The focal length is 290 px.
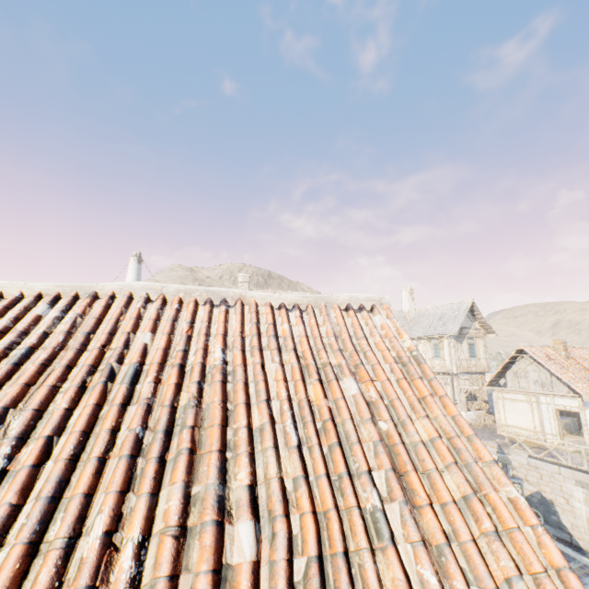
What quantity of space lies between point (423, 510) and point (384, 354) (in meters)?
1.53

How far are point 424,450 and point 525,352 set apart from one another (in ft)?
72.5

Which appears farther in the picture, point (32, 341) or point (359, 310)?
point (359, 310)

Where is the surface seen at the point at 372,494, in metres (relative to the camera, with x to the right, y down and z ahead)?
(0.54, 1.38, 2.03)

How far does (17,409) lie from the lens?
2.22 m

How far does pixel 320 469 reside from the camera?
83.4 inches

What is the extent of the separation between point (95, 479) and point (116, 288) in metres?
2.24

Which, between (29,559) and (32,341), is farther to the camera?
(32,341)

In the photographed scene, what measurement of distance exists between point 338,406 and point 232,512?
1163 millimetres

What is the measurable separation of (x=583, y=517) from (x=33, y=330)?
21304mm

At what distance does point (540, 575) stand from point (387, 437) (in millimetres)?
1110

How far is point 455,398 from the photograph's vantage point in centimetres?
2405

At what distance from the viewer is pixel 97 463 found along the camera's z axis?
195 cm

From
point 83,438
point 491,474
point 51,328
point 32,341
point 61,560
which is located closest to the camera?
point 61,560

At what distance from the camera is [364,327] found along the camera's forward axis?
12.3ft

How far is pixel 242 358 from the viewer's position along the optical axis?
116 inches

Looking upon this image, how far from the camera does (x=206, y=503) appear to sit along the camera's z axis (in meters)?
1.85

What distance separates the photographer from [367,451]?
2344 mm

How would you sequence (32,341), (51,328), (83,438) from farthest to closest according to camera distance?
1. (51,328)
2. (32,341)
3. (83,438)

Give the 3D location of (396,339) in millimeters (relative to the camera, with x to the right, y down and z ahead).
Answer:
(1227, 538, 3553)

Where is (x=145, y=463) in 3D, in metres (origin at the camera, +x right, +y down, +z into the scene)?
(-1.03, 1.17, 2.04)

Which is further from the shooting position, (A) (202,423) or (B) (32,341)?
(B) (32,341)

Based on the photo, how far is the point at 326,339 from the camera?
11.3 ft
